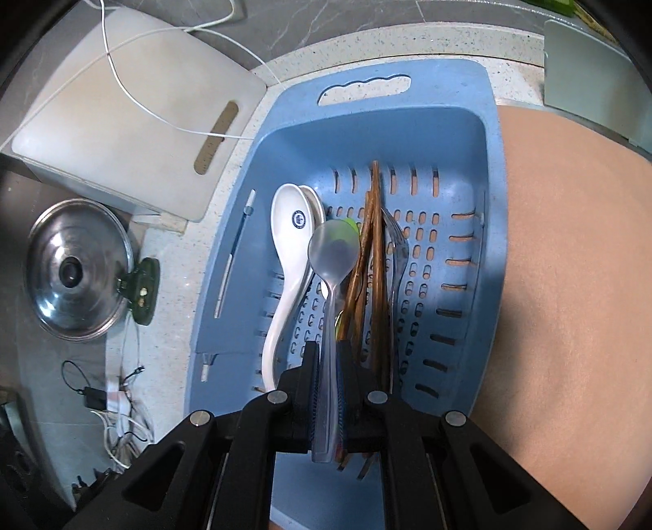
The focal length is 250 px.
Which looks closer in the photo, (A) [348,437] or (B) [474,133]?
(A) [348,437]

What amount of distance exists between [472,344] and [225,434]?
94mm

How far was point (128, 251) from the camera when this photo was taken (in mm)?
424

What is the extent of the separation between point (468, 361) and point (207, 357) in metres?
0.175

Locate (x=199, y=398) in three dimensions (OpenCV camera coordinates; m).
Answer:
(-0.104, 0.093, 0.170)

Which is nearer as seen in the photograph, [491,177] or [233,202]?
[491,177]

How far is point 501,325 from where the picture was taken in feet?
0.401

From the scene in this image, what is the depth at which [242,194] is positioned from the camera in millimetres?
177

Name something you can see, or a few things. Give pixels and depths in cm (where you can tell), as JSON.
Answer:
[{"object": "white cutting board", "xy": [135, 122]}, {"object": "clear plastic spoon", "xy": [333, 249]}, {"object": "blue slotted basket", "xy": [444, 90], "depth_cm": 10.6}, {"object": "steel pot lid", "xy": [75, 269]}, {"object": "clear fork", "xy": [397, 245]}, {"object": "white ceramic spoon", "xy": [287, 228], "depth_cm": 19.8}]

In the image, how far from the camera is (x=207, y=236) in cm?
31.8

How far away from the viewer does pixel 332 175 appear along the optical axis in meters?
0.214

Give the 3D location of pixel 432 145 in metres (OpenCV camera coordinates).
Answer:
(0.070, -0.093, 0.140)

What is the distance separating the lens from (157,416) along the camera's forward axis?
0.331m

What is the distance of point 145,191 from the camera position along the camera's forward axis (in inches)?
10.04

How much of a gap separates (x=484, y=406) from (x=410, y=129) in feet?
0.586

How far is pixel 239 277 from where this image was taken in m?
0.188

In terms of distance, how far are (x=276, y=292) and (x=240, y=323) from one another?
43 millimetres

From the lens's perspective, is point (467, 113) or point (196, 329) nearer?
point (467, 113)
